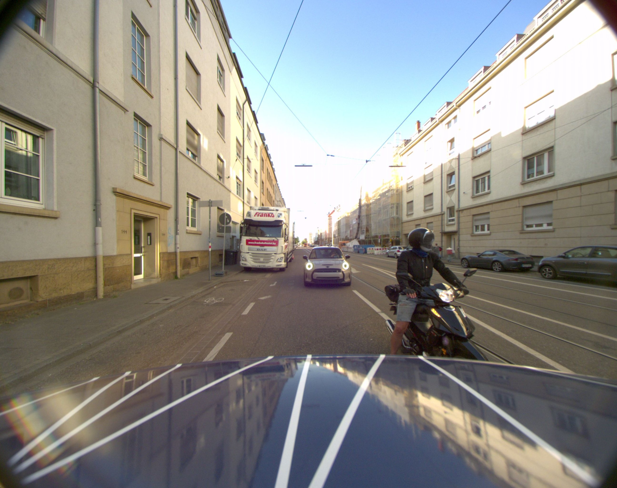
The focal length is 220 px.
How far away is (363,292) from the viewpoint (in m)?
7.42

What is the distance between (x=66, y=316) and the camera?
4699mm

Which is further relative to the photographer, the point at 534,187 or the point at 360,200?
the point at 360,200

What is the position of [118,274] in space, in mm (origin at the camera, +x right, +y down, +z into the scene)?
(-5500, 817, 6226)

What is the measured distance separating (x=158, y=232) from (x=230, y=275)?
4.03 m

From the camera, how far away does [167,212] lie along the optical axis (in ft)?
28.2

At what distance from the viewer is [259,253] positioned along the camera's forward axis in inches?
450

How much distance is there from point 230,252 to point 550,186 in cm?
2010

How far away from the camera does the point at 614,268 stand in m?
7.56

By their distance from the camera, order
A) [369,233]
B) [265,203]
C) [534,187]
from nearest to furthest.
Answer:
[534,187] < [265,203] < [369,233]

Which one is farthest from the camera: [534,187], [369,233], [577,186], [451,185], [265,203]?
[369,233]

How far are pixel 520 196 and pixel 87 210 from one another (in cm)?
2160

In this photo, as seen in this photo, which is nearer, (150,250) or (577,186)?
(150,250)

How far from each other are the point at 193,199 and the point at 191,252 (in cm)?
269

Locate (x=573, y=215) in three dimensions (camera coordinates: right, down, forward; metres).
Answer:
(14.22, -1.65, 11.68)

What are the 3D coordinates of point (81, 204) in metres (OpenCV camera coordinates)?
(-5.50, -1.00, 5.21)

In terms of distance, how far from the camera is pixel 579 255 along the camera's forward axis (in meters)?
8.62

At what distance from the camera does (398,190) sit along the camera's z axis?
31.2 metres

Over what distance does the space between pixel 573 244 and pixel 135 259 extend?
20734 mm

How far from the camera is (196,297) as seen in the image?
6577mm

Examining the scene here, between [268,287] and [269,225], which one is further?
[269,225]

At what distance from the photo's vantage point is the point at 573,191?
1168 cm

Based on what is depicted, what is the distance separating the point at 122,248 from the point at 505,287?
512 inches
